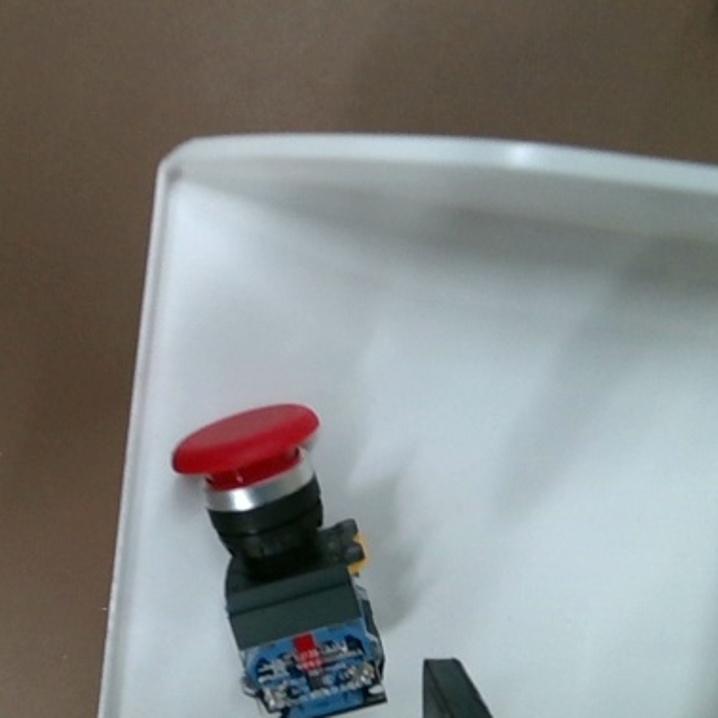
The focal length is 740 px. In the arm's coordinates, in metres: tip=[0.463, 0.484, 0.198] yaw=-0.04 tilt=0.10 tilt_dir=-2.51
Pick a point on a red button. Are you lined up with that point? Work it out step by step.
Red button: pixel (249, 445)
Spot straight below the gripper: (230, 586)
Error right in the image ~ 0.006 m
Error up in the image ~ 0.041 m
Image right, in the arm's axes = (cos(yaw), sin(yaw)) = (cos(-0.04), sin(-0.04)) = (0.999, -0.040)
Image up, in the arm's axes = (-sin(yaw), cos(yaw)) = (0.040, 0.999)
Move = error right * image right + error up * image up = 0.006 * (0.999, -0.040) + 0.041 * (0.040, 0.999) = (0.008, 0.041) m
Target = tip + move = (0.463, 0.484) + (0.008, 0.041) = (0.471, 0.525) m
Length of the move = sqrt(0.008**2 + 0.041**2) = 0.042 m
Lined up (within 0.02 m)? 0.042 >= 0.02, so no
